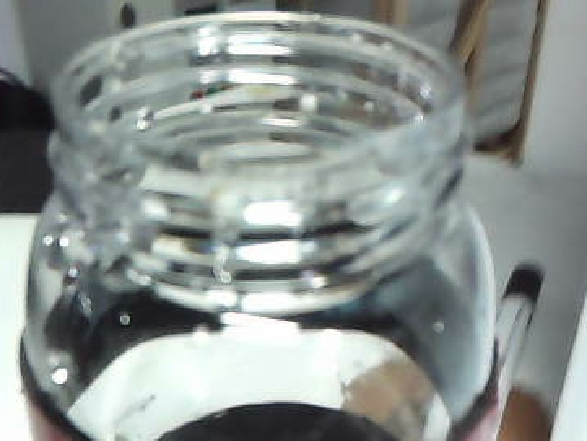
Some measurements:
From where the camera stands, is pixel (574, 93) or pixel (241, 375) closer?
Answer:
pixel (241, 375)
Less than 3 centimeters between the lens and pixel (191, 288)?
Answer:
no
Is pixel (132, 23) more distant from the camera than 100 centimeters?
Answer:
yes
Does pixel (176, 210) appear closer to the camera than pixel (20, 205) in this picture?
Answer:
yes
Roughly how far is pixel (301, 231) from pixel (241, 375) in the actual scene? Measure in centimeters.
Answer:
1.6 centimeters
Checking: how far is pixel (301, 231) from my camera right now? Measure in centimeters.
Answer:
7.3 centimeters
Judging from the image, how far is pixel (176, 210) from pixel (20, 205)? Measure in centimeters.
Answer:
41.8 centimeters
